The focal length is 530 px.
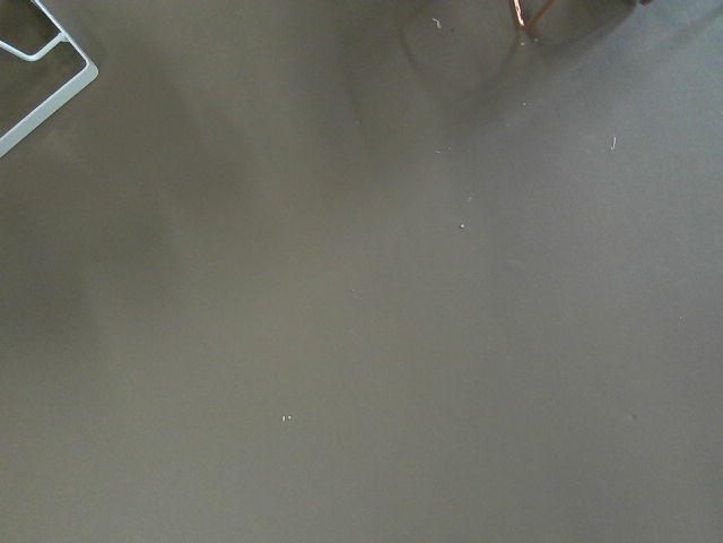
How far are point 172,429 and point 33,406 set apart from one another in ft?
0.293

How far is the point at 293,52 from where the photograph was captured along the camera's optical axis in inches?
13.72

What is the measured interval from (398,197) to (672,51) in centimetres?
22.0

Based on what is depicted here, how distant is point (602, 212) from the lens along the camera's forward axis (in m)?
0.363

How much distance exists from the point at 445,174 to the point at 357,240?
7.5 centimetres

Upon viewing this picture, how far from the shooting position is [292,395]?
0.349 m

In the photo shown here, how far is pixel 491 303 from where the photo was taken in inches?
14.09

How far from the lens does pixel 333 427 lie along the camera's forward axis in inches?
13.80

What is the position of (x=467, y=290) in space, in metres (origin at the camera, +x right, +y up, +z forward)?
(0.071, -0.011, 0.357)

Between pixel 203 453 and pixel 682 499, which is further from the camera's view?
pixel 682 499

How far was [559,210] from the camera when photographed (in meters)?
0.361

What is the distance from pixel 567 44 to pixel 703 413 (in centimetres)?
27.4

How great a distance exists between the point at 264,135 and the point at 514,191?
0.565ft

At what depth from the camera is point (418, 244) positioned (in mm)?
354

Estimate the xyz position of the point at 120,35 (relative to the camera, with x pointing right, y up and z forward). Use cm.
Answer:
(-15.7, 15.5, 34.1)

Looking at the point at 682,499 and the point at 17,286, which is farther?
the point at 682,499

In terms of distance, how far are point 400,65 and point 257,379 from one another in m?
0.231

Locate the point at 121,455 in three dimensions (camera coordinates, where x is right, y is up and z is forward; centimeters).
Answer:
(-15.6, -11.7, 34.1)

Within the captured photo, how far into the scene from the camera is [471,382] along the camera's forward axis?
35.7 centimetres

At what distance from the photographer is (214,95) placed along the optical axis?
0.345m
